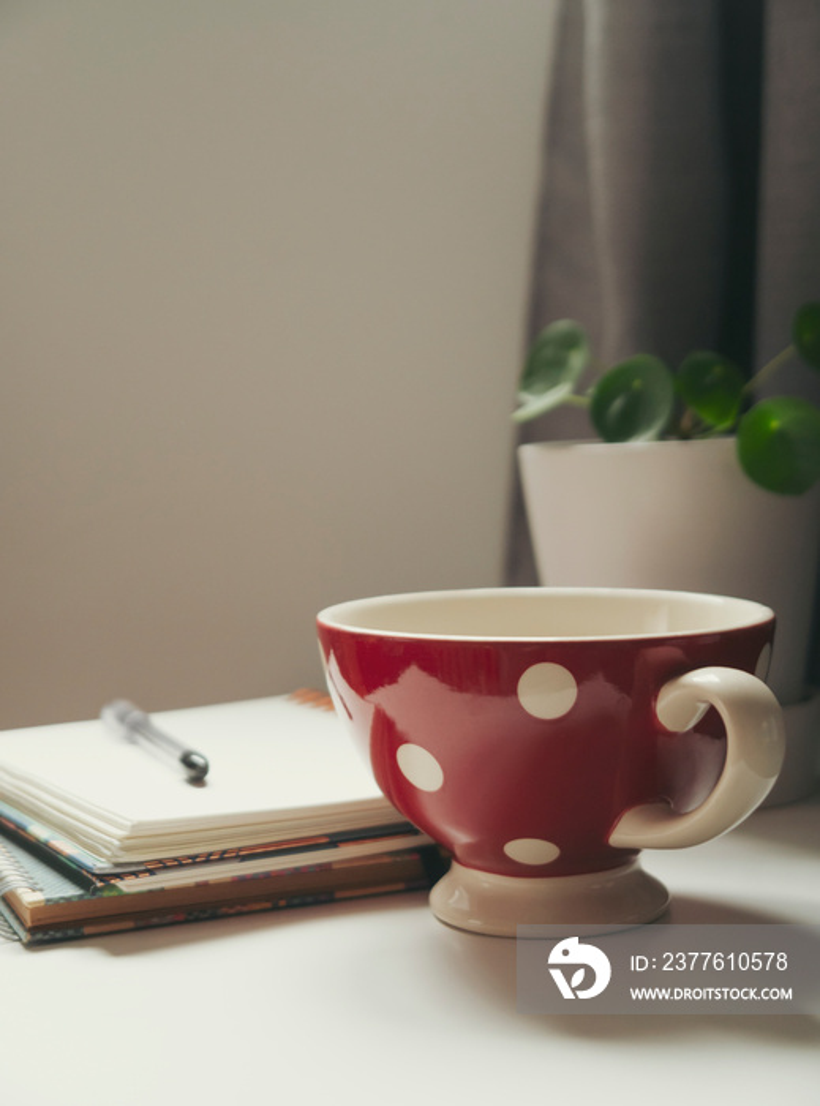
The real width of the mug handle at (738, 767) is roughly 1.3 inches.
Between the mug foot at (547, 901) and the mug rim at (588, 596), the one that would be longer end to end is the mug rim.
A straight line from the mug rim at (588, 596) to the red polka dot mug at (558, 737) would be 3.9 inches long.
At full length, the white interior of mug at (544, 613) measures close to 5.3 inches.
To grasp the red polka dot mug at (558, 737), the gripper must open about 4.3 inches.
